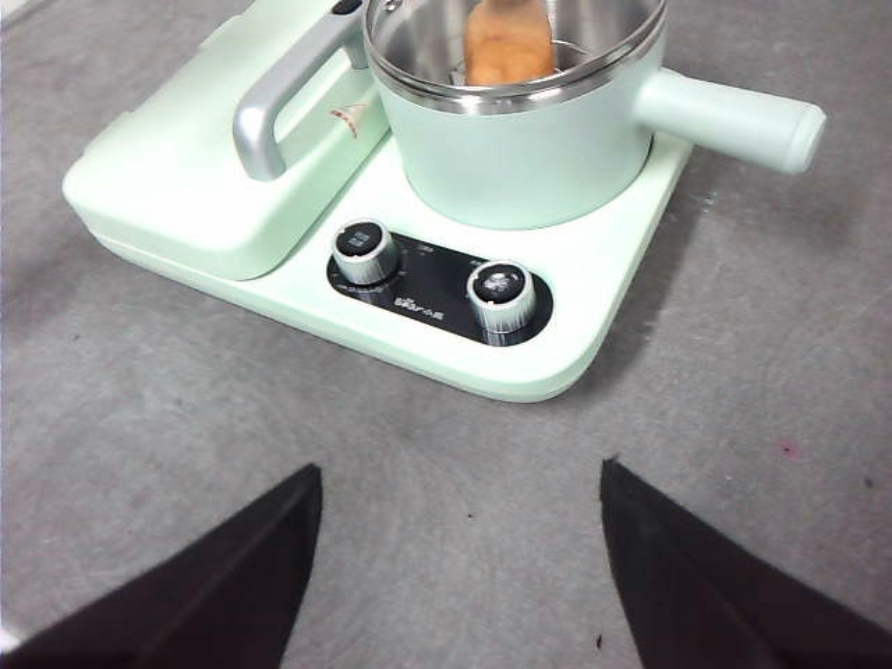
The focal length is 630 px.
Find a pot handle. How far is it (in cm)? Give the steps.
Pixel: (763, 128)
Edge pixels: (642, 90), (817, 144)
Span in the image = sqrt((817 - 642)^2 + (144 - 90)^2) = 183 px
Physical span: about 8.2 cm
Distance = focal length * physical span / span in the image = 630 * 8.2 / 183 = 28.2 cm
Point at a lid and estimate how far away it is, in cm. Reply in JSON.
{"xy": [159, 184], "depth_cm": 37.7}
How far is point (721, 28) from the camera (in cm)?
51.7
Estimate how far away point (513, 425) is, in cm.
34.7
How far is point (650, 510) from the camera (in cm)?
9.8
